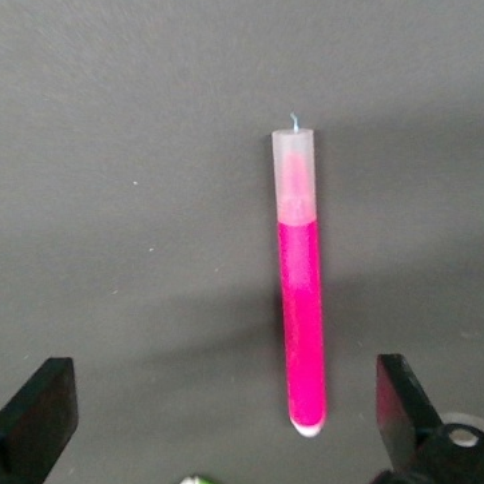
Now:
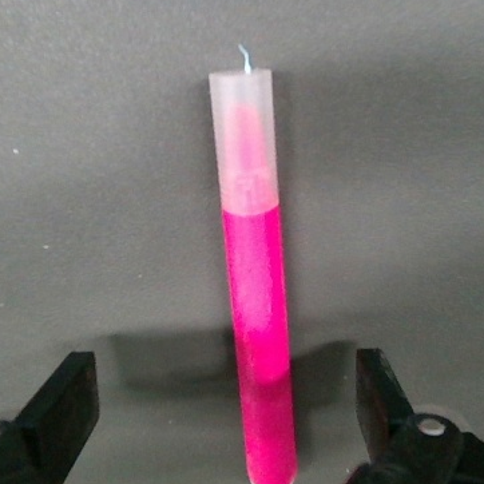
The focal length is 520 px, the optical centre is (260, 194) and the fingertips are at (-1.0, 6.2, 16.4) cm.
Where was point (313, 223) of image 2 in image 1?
[344, 224]
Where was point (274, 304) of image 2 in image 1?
[313, 286]
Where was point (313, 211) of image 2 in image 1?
[344, 217]
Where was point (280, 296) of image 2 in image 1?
[318, 276]
